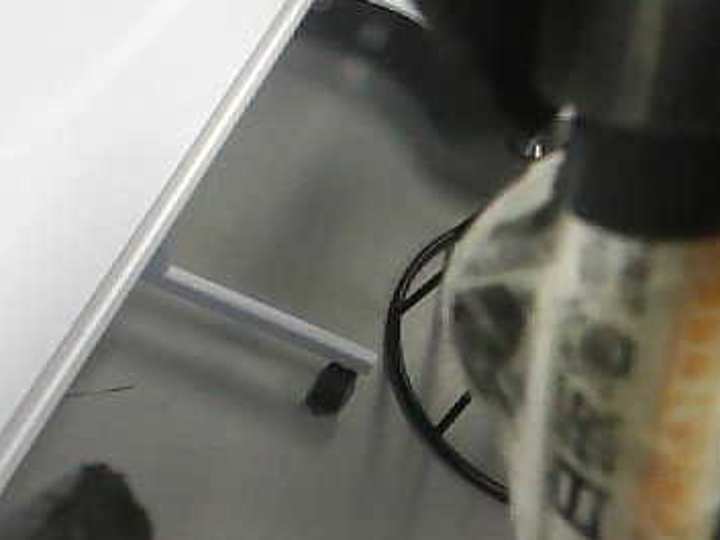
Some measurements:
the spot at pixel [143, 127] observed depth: 0.5 m.
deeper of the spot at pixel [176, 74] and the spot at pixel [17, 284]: The spot at pixel [176, 74].
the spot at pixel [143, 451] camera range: 1.2 m.
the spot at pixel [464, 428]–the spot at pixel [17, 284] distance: 1.0 m.
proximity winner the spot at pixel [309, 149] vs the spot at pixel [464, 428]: The spot at pixel [464, 428].
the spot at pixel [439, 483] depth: 1.3 m.
